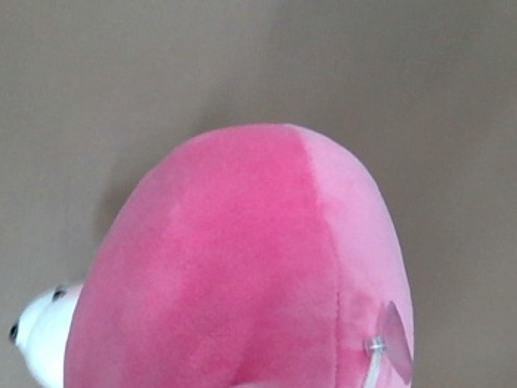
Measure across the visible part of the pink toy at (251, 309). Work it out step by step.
Real size: about 11.6 cm
Endpoints: (68, 339), (406, 285)
Size in the image = sqrt((406 - 68)^2 + (339 - 285)^2) = 342 px
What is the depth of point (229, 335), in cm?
16.5
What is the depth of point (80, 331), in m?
0.19
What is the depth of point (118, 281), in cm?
18.4
